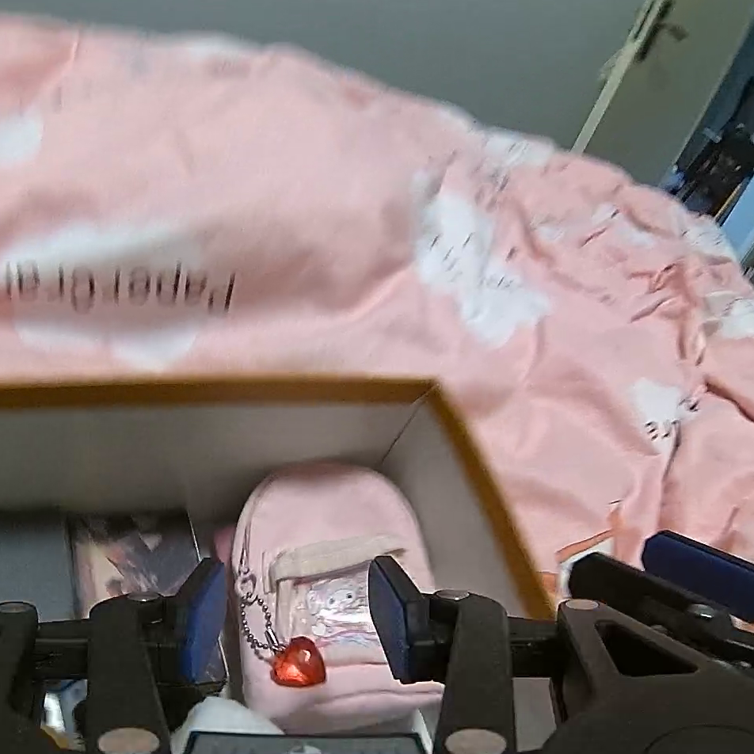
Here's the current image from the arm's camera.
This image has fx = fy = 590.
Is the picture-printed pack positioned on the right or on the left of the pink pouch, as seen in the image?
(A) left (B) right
(A) left
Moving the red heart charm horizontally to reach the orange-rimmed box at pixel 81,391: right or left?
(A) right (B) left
(B) left
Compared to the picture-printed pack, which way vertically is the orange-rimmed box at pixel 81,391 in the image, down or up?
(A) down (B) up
(B) up
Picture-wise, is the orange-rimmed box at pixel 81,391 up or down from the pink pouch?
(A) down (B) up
(B) up
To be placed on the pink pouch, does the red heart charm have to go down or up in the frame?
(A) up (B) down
(A) up
